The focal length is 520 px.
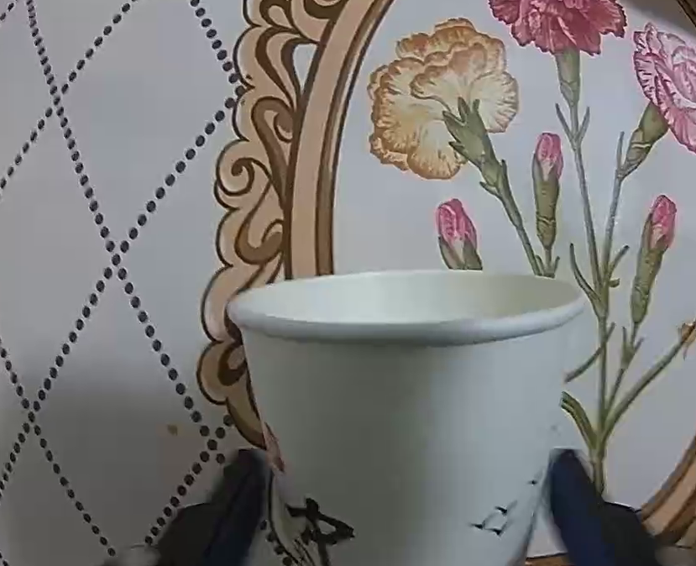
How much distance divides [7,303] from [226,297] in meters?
0.08

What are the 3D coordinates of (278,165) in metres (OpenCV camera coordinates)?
(-0.021, -0.034, 0.147)

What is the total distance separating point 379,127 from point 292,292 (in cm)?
5.6

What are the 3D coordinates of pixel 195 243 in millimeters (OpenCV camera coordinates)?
(-45, -12, 147)

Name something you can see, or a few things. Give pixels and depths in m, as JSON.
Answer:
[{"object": "white paper cup", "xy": [409, 423], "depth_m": 0.078}, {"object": "flower medallion", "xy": [552, 129], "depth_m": 0.145}]

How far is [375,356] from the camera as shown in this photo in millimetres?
76

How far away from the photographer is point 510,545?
0.293 ft

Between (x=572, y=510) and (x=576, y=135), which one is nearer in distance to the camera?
(x=572, y=510)

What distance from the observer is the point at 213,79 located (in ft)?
0.49

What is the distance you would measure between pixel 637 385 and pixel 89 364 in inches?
6.88

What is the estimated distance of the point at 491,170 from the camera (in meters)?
0.14

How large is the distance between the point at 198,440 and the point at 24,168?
11.0cm

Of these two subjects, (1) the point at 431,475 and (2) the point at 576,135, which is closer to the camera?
(1) the point at 431,475

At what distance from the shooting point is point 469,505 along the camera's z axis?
82 mm

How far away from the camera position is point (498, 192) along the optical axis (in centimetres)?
14.5

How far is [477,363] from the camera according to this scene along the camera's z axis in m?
0.08

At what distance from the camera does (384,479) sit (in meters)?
0.08

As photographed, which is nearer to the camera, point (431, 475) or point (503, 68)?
point (431, 475)
